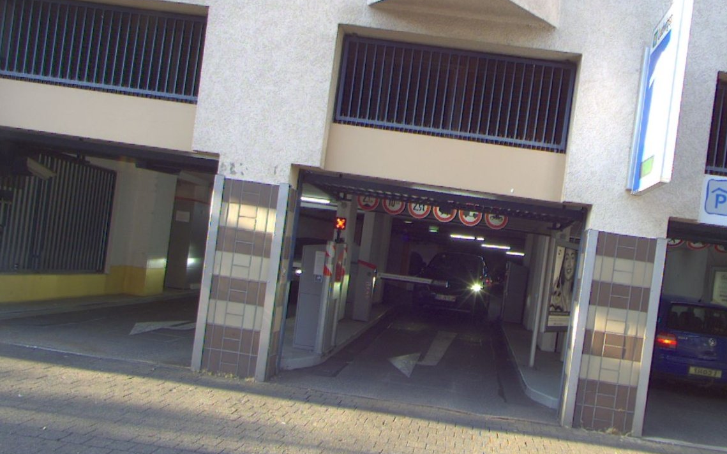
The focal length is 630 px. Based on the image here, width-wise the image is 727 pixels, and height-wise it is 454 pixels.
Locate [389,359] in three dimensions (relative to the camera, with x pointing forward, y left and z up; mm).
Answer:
(9145, -384, -1882)

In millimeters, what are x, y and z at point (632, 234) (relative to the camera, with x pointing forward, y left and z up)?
(6246, -2776, -71)

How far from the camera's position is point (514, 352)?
10459mm

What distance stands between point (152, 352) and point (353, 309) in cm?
475

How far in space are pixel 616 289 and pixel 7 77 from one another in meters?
7.01

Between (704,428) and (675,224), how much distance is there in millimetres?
2440

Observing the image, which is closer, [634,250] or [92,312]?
[634,250]

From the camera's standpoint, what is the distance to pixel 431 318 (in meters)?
15.2

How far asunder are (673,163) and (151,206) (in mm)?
9681

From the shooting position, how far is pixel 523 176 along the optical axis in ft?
21.7

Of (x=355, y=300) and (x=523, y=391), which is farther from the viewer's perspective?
(x=355, y=300)

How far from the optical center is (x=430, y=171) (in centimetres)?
682

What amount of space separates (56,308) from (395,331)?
5.74m

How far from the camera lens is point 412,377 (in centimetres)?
820

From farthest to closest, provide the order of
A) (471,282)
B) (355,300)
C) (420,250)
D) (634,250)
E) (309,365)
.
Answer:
(420,250)
(471,282)
(355,300)
(309,365)
(634,250)

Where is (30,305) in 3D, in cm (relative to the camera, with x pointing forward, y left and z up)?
(973, 476, -111)

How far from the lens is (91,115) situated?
24.6 feet

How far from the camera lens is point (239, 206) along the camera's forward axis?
6.95 metres

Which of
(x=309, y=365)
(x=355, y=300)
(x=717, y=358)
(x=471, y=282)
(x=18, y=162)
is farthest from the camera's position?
(x=471, y=282)

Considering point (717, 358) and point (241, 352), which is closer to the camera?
point (241, 352)

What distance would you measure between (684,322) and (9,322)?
33.1 feet

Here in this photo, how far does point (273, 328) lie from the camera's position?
681 cm

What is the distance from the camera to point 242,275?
690 centimetres
